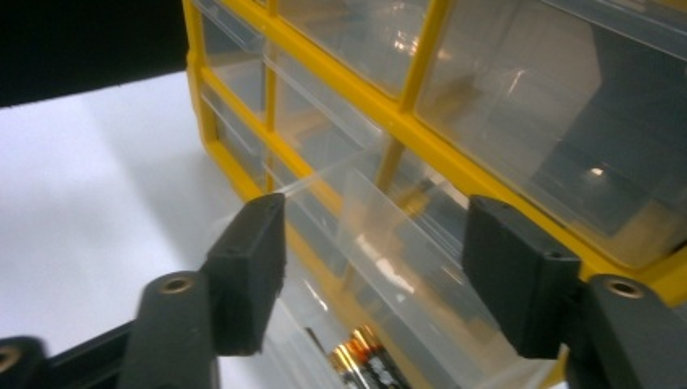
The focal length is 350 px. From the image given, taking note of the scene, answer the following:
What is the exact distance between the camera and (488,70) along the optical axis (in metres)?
0.142

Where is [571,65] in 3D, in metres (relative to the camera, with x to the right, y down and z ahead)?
(0.078, -0.044, 0.120)

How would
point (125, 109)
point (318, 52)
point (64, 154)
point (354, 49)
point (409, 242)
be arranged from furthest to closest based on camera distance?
1. point (125, 109)
2. point (64, 154)
3. point (318, 52)
4. point (354, 49)
5. point (409, 242)

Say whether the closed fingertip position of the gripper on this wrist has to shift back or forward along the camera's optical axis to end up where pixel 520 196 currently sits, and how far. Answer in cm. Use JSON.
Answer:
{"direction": "forward", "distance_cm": 3.7}

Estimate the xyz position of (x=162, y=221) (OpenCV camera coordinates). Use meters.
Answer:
(-0.186, 0.028, 0.362)

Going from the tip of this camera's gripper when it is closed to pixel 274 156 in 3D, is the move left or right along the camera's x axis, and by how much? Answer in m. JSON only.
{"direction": "left", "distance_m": 0.068}

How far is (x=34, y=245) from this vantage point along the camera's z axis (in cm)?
32.3

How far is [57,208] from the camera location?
0.351 m

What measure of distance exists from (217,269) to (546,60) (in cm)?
12.9

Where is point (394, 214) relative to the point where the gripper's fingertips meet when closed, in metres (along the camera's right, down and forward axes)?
(0.016, 0.003, 0.058)

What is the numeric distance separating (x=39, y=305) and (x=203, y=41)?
0.885 feet

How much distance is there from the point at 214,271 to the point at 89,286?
0.312 m

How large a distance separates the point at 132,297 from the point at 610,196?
0.344 m

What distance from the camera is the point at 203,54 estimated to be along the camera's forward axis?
1.126 feet

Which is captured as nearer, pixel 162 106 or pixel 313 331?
pixel 313 331

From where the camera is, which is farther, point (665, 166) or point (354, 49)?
point (354, 49)

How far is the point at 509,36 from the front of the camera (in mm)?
131

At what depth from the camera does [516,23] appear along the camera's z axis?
128mm

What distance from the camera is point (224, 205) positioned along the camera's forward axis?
0.388 metres

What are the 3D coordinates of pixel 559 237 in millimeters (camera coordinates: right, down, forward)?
(85, 17, 138)

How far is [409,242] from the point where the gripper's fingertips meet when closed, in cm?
6.5

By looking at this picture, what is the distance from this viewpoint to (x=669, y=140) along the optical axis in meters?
0.107

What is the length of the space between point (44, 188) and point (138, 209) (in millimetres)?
100

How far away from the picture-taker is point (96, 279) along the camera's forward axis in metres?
0.311

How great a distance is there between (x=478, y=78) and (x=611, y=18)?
0.049m

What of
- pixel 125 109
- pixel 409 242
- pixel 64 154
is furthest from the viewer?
pixel 125 109

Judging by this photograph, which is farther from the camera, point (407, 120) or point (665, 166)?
point (407, 120)
